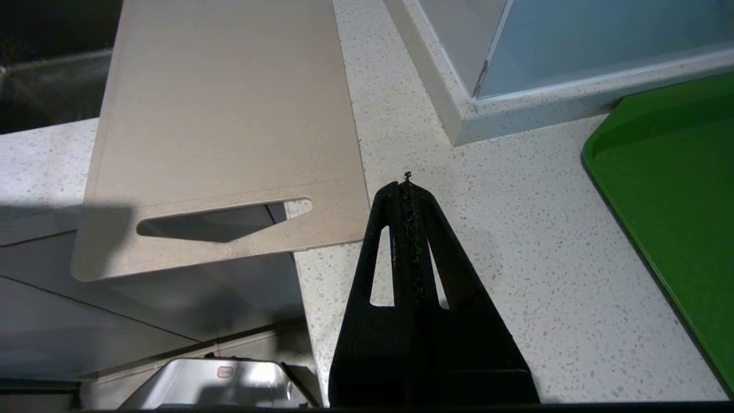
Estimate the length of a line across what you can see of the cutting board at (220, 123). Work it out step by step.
Physical size ~ 24.3 cm
Opposite edges: (95, 142), (350, 105)
Apparent size = sqrt((350 - 95)**2 + (142 - 105)**2) = 258 px
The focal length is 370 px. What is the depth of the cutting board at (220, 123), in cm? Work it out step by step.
Distance from the camera = focal length * physical size / apparent size = 370 * 24.3 / 258 = 34.8 cm
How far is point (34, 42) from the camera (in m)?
0.648
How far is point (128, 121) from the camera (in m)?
0.352
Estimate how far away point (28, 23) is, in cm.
62.3
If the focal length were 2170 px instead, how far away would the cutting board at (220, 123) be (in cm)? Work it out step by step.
Distance from the camera = focal length * physical size / apparent size = 2170 * 24.3 / 258 = 204.4 cm
